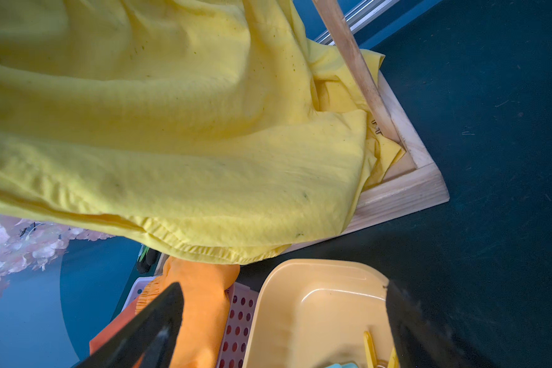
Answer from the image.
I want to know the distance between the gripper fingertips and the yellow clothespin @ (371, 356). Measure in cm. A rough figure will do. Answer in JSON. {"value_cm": 17}
